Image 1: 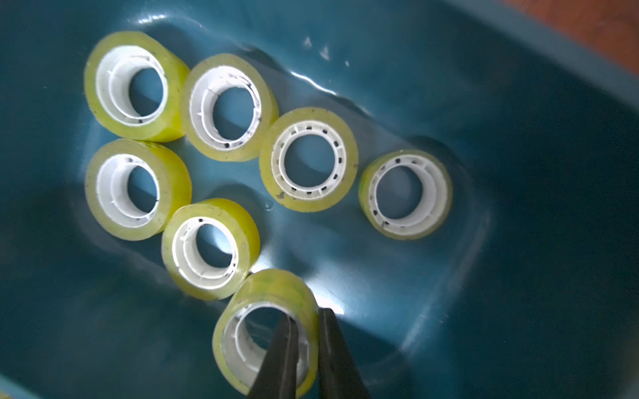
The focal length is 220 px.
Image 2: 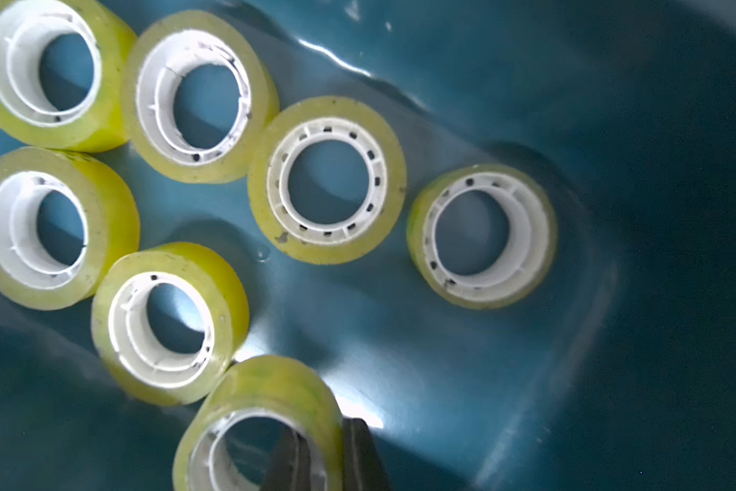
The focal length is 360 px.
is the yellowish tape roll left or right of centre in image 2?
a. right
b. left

b.

